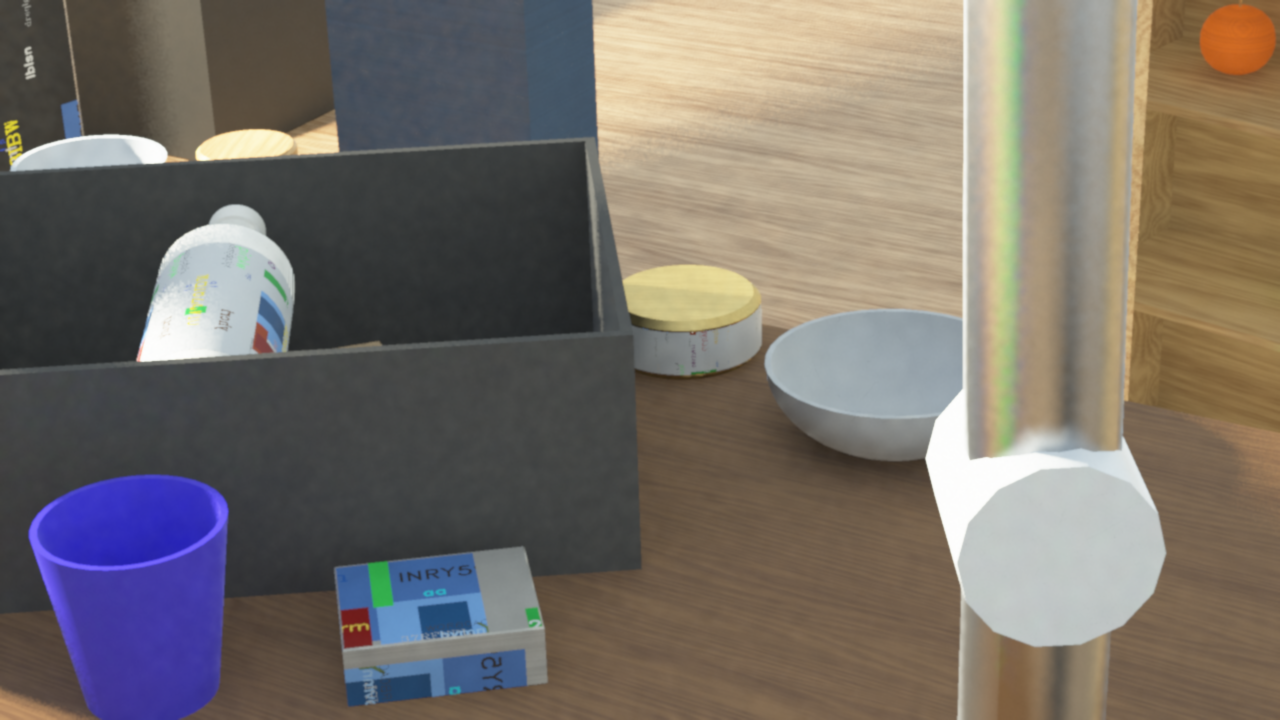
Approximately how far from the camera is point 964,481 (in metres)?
0.813

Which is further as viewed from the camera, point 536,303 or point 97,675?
point 536,303

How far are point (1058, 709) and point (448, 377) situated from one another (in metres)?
0.337

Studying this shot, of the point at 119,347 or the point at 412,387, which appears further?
the point at 119,347

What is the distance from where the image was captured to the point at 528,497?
108.3cm

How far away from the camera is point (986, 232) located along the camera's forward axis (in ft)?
2.540

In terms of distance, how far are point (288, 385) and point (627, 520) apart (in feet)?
0.550

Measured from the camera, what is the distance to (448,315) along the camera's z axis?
1319 mm

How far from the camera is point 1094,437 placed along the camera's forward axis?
797mm

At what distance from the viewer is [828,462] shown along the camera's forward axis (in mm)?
1194

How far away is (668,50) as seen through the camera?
405.9 centimetres

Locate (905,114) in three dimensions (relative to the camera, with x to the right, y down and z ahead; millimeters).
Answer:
(417, -385, 3726)

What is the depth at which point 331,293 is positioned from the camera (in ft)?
4.289

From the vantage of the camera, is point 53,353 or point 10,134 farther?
point 10,134

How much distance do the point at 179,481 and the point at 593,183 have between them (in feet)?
0.996

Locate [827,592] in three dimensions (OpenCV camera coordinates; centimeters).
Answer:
(8.5, 10.6, 108.0)

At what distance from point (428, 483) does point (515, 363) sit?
0.234ft
